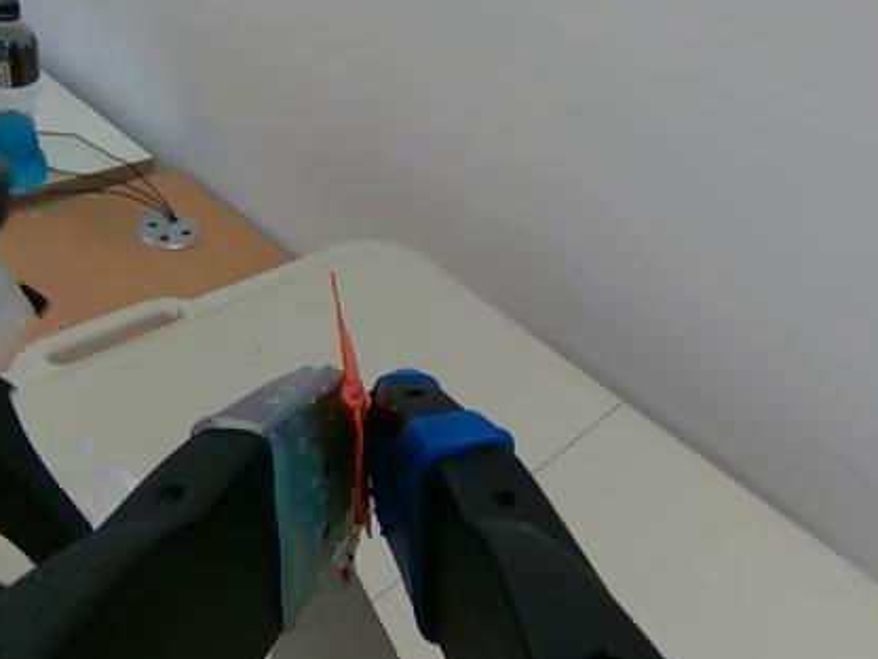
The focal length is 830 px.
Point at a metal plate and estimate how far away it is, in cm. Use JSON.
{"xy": [165, 233], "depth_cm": 102.7}
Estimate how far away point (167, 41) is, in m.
1.04
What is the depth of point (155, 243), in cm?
100.9
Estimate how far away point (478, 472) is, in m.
0.10
